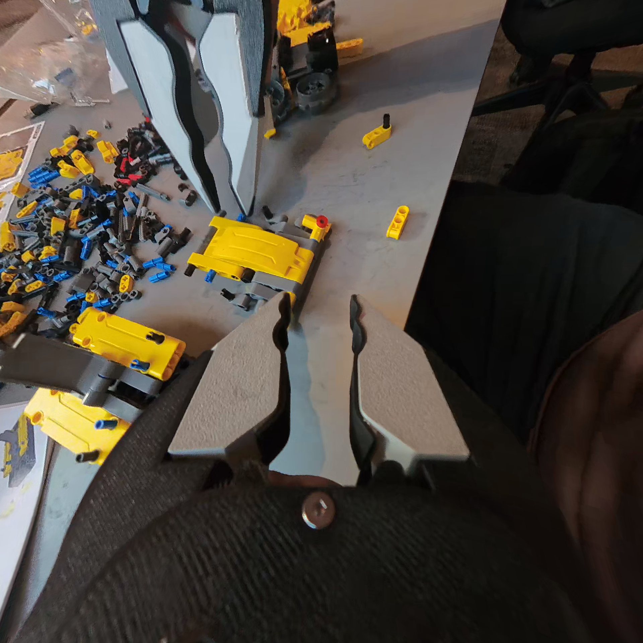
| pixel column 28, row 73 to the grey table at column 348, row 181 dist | 38.0 centimetres |
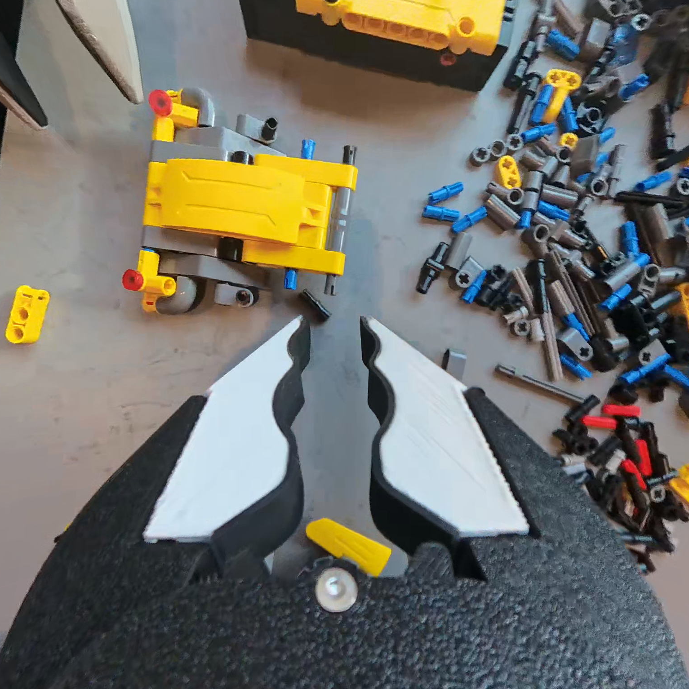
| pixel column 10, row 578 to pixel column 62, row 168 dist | 17.7 centimetres |
